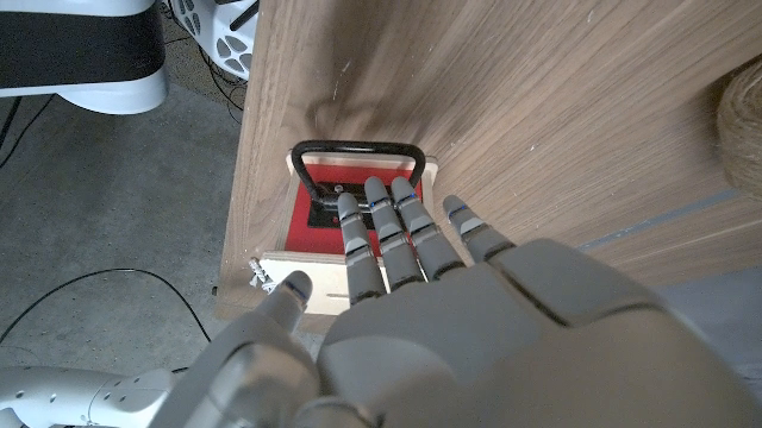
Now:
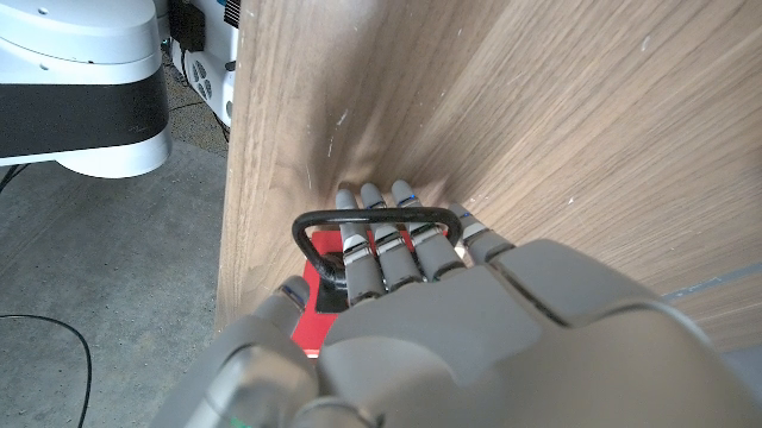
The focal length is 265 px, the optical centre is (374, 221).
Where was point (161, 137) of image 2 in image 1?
[160, 75]
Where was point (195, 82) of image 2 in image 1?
[182, 15]
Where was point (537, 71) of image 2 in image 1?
[507, 34]
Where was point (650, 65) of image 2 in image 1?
[594, 34]
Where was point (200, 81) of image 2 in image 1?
[187, 14]
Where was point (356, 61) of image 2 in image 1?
[361, 16]
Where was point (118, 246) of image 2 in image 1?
[113, 187]
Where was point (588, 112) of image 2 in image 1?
[547, 71]
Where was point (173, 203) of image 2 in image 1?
[164, 147]
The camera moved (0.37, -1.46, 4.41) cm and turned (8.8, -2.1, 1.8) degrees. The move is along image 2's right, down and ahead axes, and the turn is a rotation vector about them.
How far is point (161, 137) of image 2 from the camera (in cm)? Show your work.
Same point in image 1: (160, 75)
Lens distortion: small, but non-square pixels can throw off triangulation
Depth by eye ≈ 41.5 cm
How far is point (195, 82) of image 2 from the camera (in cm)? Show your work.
Same point in image 1: (182, 15)
Lens distortion: small, but non-square pixels can throw off triangulation
Depth by eye ≈ 71.3 cm
